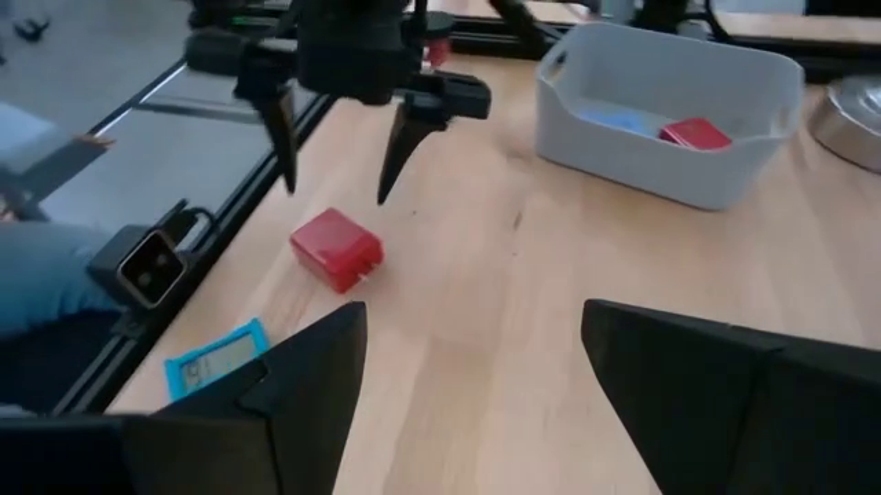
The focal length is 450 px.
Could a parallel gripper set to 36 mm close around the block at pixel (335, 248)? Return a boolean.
false
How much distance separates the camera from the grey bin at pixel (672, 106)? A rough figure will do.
459 mm
